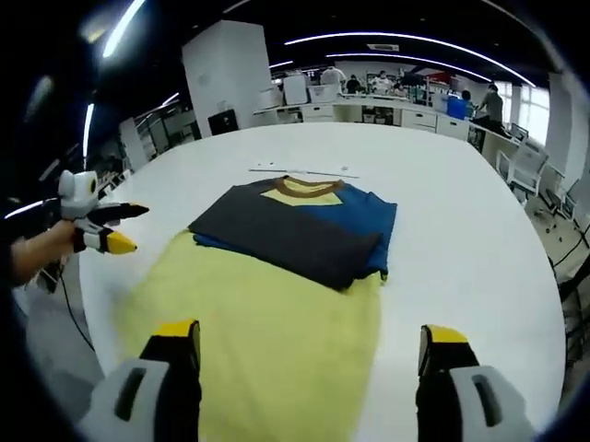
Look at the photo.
<question>Which has the lower depth value, the thin pale strip @ [304, 171] or point [408, 352]?
[A] point [408, 352]
[B] the thin pale strip @ [304, 171]</question>
<answer>A</answer>
<question>Which has the lower depth value, point [283, 161] or point [370, 211]?
[A] point [283, 161]
[B] point [370, 211]</question>
<answer>B</answer>
<question>Which has the lower depth value, point [330, 349] or point [456, 153]?
[A] point [330, 349]
[B] point [456, 153]</question>
<answer>A</answer>
